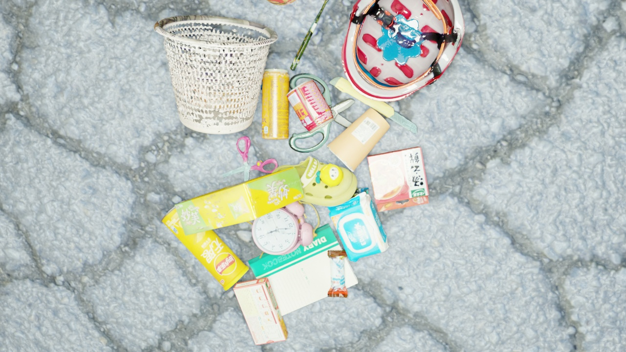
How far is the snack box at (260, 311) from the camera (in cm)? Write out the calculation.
Edge pixels: (249, 280), (272, 342)
Physical size across the view ≈ 14.8 cm
Apparent size = sqrt((272 - 249)^2 + (342 - 280)^2) = 66 px
Focal length ≈ 450 px
Depth = focal length * physical size / apparent size = 450 * 14.8 / 66 = 100.9 cm
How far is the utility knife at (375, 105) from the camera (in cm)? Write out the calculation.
Edge pixels: (332, 79), (417, 128)
Physical size across the view ≈ 20.6 cm
Apparent size = sqrt((417 - 332)^2 + (128 - 79)^2) = 98 px
Depth = focal length * physical size / apparent size = 450 * 20.6 / 98 = 94.6 cm
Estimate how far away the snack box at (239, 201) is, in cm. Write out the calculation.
Edge pixels: (180, 222), (301, 184)
Physical size across the view ≈ 25.5 cm
Apparent size = sqrt((301 - 180)^2 + (222 - 184)^2) = 127 px
Depth = focal length * physical size / apparent size = 450 * 25.5 / 127 = 90.4 cm
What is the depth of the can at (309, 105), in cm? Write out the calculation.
Edge pixels: (297, 85), (321, 125)
Physical size across the view ≈ 9.6 cm
Apparent size = sqrt((321 - 297)^2 + (125 - 85)^2) = 47 px
Depth = focal length * physical size / apparent size = 450 * 9.6 / 47 = 91.9 cm
